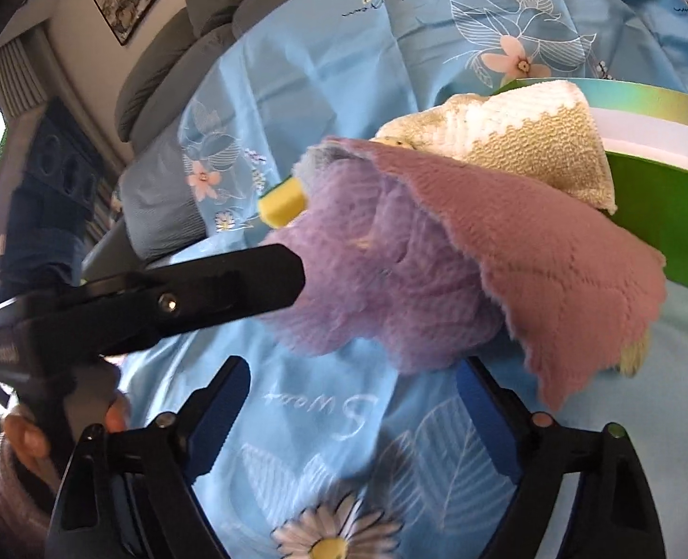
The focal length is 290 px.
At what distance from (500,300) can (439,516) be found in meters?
0.102

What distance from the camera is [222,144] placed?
0.497m

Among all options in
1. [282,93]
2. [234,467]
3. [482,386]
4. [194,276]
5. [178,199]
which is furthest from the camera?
[178,199]

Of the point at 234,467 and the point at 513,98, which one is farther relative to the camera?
the point at 234,467

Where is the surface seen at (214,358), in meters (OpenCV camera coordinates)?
(-0.136, 0.082, 0.276)

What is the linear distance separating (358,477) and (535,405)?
0.095 m

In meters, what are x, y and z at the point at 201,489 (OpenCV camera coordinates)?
(-0.112, 0.161, 0.161)

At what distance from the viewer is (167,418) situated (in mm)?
69

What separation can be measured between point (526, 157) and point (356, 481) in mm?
176

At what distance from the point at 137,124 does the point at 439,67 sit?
3.452 feet

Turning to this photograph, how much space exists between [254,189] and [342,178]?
45.7 cm

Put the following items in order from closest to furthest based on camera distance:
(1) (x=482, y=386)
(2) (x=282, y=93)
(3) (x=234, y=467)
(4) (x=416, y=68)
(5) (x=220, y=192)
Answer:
1. (1) (x=482, y=386)
2. (3) (x=234, y=467)
3. (4) (x=416, y=68)
4. (2) (x=282, y=93)
5. (5) (x=220, y=192)

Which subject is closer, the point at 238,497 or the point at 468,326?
the point at 468,326

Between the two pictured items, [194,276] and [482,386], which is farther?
[482,386]

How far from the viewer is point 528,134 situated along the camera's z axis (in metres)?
0.097

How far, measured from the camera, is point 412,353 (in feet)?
0.422

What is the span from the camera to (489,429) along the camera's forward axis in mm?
77

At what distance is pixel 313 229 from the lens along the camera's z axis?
11.9 centimetres

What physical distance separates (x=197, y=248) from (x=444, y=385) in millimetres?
444

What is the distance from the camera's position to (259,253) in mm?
78

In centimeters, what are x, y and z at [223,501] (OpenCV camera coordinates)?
(-8.7, 15.5, 14.7)

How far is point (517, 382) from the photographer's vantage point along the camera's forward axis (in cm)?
11.7

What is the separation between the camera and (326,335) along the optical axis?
5.51 inches
